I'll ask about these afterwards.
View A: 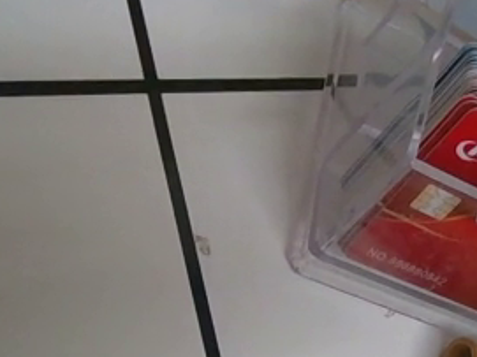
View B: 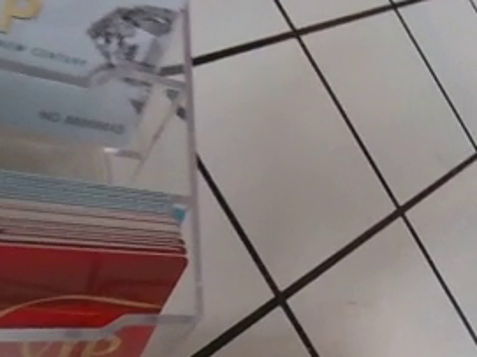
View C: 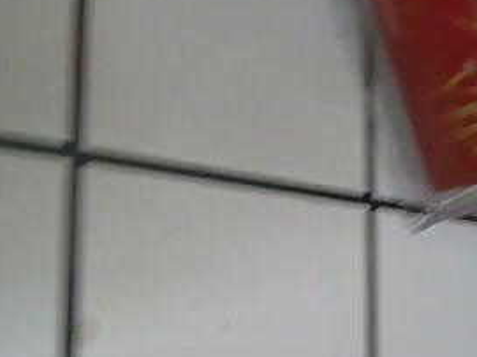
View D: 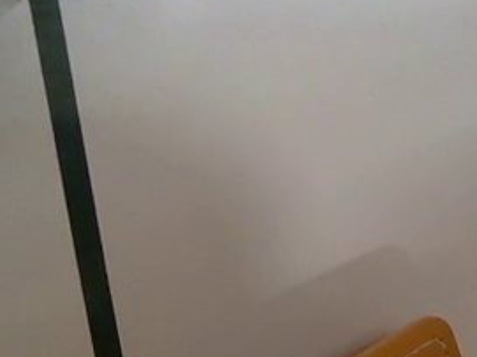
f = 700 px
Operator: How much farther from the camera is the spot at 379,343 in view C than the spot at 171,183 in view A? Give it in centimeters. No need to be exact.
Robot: 4 cm
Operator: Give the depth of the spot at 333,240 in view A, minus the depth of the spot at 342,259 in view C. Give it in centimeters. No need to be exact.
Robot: -3 cm
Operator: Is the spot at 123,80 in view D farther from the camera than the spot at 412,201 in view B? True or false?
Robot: false
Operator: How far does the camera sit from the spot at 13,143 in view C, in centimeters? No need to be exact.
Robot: approximately 17 cm
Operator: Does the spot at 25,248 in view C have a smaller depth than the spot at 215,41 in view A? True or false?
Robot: true
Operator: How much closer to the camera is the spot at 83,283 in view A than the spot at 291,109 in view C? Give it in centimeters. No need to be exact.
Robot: 6 cm
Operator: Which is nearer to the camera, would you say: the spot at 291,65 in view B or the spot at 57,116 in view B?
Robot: the spot at 57,116 in view B
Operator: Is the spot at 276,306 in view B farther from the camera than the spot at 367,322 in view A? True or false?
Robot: true
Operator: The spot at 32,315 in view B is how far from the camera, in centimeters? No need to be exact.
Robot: approximately 16 cm
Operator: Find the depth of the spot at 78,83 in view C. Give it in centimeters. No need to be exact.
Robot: approximately 18 cm
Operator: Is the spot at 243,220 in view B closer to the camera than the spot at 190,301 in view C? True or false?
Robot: false
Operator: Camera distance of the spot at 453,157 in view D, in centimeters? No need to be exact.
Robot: approximately 13 cm
